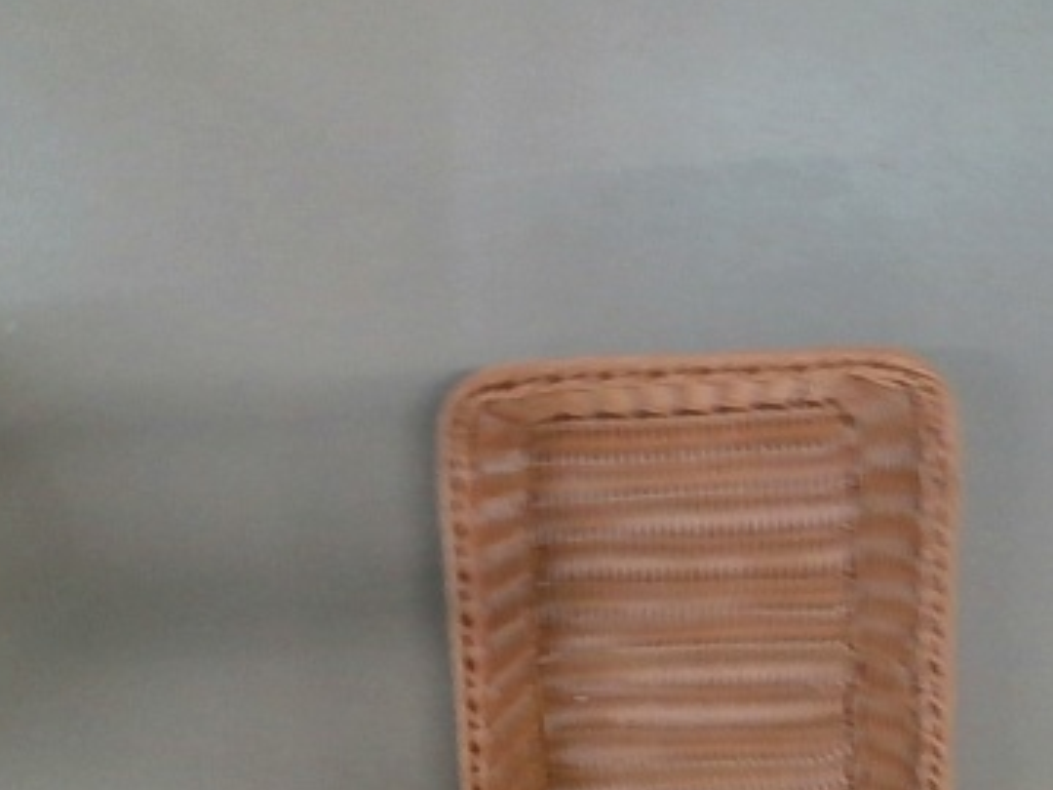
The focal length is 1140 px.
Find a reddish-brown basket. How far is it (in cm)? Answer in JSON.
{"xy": [700, 545], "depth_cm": 60.5}
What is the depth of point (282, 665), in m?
0.63
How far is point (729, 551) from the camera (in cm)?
60.5
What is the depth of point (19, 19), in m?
0.58
